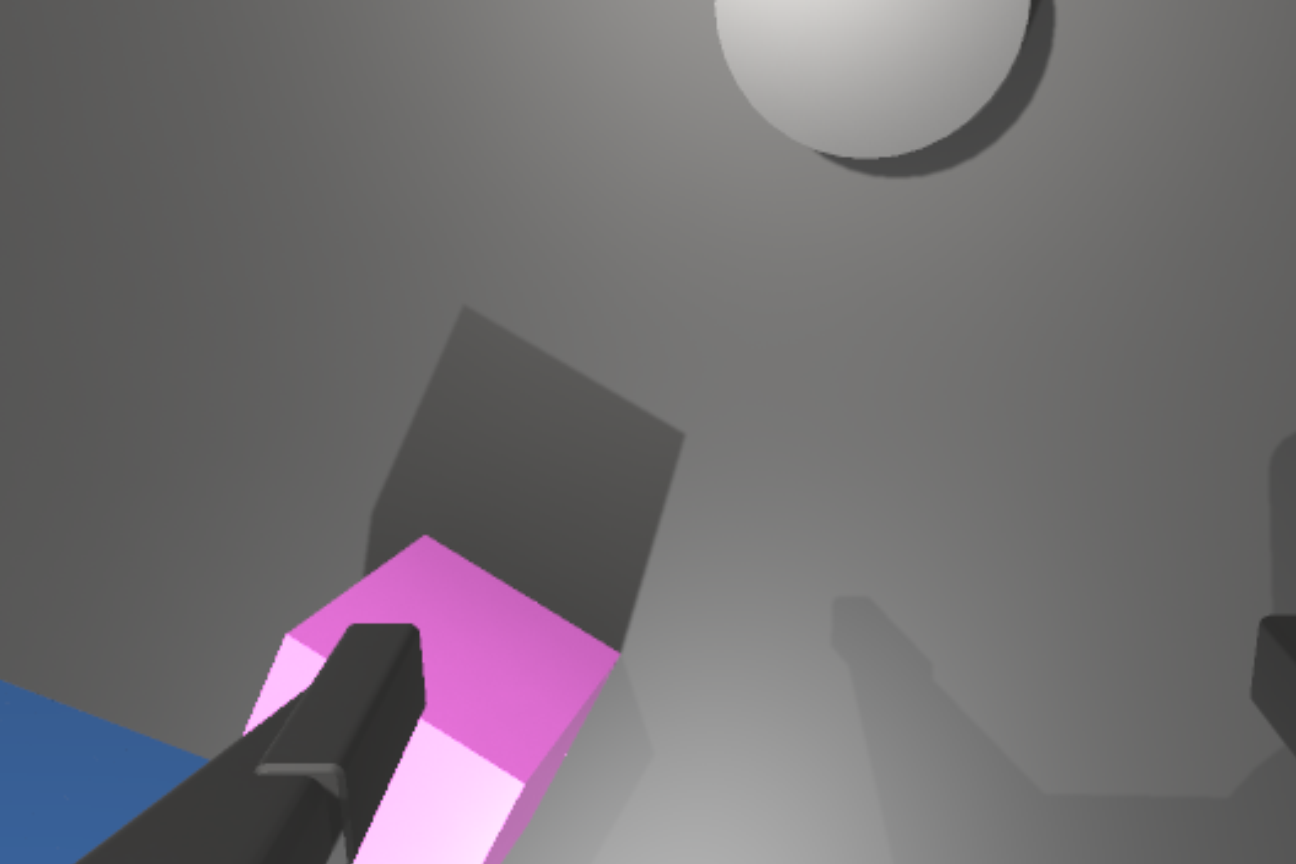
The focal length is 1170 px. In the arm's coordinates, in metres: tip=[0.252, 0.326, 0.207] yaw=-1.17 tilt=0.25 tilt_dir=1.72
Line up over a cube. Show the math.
Cube: pixel (462, 742)
Spot straight below the gripper: (933, 381)
Gap right in the picture ~ -0.085 m
Gap up in the picture ~ -0.064 m
Picture right, in the arm's axes = (cos(yaw), sin(yaw)) = (cos(-1.17), sin(-1.17)) = (0.390, -0.921)
Picture up, in the arm's axes = (-sin(yaw), cos(yaw)) = (0.921, 0.390)
Move = gap right * picture right + gap up * picture up = -0.085 * (0.390, -0.921) + (-0.064) * (0.921, 0.390) = (-0.092, 0.053) m
New position = tip + move = (0.252, 0.326) + (-0.092, 0.053) = (0.160, 0.379) m
Length of the move = sqrt((-0.092)**2 + 0.053**2) = 0.106 m
Lined up already (within 0.02 m)? 0.106 >= 0.02, so no
